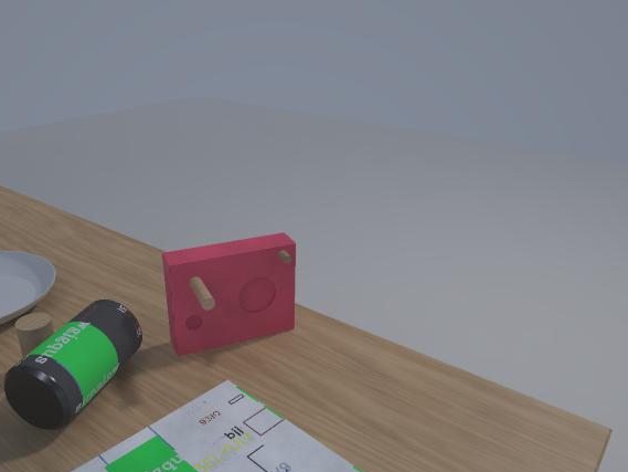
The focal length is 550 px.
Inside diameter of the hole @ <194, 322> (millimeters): 18mm
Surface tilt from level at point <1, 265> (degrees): 33 degrees
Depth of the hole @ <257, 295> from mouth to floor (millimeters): 6mm
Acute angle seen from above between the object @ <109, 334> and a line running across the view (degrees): 75 degrees
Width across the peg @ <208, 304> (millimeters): 13mm
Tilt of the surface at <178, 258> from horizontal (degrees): 1 degree
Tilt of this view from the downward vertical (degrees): 67 degrees
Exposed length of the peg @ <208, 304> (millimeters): 46mm
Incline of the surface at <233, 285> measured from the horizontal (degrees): 89 degrees
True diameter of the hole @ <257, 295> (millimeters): 42mm
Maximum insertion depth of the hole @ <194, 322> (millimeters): 6mm
